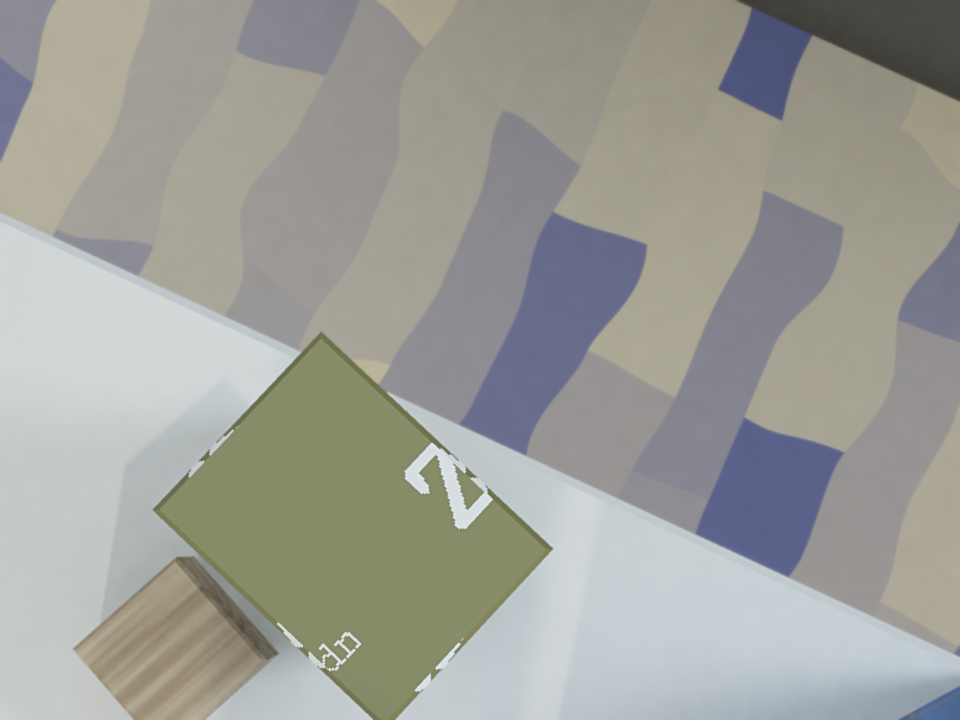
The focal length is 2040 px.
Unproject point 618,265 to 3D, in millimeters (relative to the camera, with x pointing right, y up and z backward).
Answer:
(83, 57, -1226)

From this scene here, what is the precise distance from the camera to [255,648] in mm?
434

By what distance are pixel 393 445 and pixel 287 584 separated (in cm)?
2.4

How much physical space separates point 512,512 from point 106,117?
39.23 inches

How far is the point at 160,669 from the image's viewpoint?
0.43 meters

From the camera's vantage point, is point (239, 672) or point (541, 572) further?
point (541, 572)

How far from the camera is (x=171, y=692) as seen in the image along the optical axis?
1.418ft

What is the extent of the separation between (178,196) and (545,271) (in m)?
0.23

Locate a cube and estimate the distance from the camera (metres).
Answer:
(176, 646), 0.433 metres

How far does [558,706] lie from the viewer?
461 millimetres

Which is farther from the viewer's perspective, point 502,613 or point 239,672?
point 502,613

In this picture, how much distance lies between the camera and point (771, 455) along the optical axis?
1216 millimetres

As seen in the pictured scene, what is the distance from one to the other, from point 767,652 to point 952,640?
78.0 cm

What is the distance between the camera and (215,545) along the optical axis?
0.911 ft

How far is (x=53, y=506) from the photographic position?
465 millimetres

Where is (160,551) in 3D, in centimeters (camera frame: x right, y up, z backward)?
(-7.3, -4.3, -46.4)

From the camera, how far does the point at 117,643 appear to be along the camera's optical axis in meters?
0.43

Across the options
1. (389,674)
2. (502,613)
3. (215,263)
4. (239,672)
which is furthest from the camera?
(215,263)
